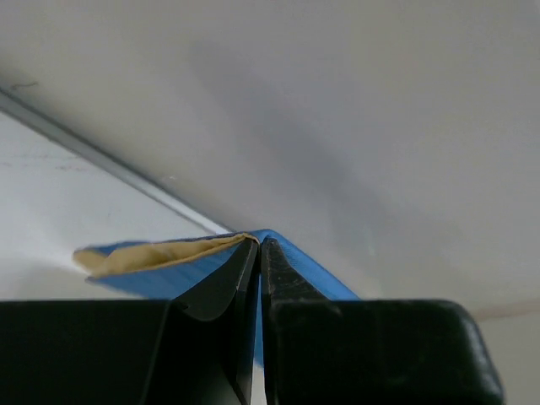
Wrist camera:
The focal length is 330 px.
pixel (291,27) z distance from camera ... 34.8 cm.
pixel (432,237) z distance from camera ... 60.6 cm.
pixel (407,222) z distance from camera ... 58.2 cm.
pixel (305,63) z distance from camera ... 37.8 cm.
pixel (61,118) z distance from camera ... 50.9 cm.
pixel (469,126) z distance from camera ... 41.2 cm.
